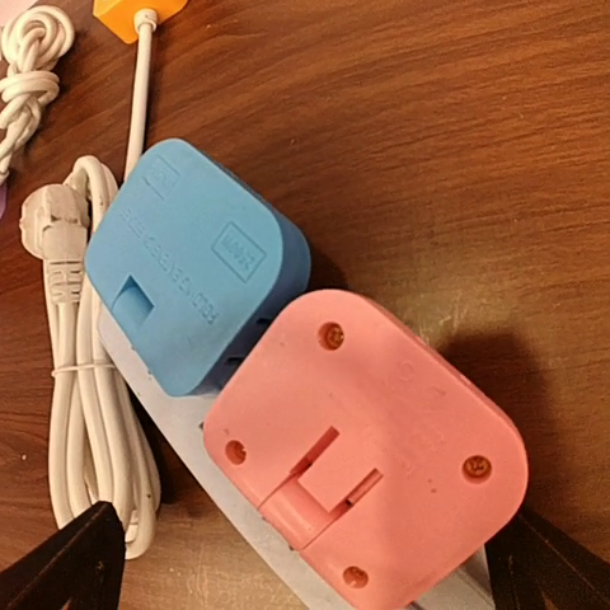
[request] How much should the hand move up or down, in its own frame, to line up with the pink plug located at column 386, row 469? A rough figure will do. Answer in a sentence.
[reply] You need 25 mm up.
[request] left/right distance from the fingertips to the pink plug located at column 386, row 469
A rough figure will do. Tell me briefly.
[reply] Probably 16 mm to the right.
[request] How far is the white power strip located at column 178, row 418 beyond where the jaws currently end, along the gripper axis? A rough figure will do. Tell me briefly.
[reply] About 40 mm along the axis.
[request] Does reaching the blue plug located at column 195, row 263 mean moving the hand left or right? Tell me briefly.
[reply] My answer: left.
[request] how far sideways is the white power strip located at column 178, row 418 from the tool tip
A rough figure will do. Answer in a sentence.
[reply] That's 39 mm to the left.
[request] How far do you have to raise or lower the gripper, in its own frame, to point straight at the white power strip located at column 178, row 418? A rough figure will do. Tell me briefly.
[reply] Looks like 2 mm up.
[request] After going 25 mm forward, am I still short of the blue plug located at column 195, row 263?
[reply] Yes
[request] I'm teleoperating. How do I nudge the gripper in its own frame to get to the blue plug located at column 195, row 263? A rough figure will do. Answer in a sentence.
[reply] Move 29 mm to the left, 52 mm up and 42 mm forward.
